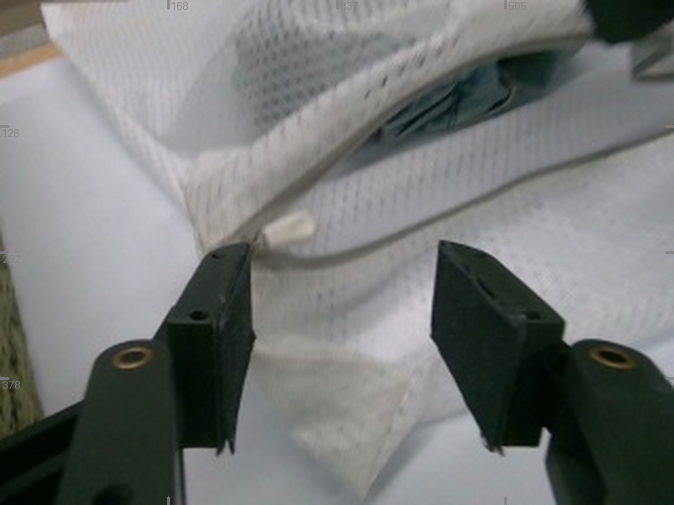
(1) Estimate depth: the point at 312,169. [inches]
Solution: 5.7
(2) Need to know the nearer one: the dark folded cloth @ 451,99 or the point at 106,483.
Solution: point at 106,483
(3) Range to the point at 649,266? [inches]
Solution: 8.0
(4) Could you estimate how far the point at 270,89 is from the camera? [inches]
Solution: 8.5
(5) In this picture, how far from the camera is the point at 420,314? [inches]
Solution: 7.5
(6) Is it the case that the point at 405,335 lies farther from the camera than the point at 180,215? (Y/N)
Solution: N
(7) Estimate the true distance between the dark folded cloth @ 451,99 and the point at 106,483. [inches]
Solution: 9.6
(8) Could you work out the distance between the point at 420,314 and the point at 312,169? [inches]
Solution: 3.2
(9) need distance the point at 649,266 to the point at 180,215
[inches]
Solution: 8.7
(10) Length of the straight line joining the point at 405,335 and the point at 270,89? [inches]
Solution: 5.1
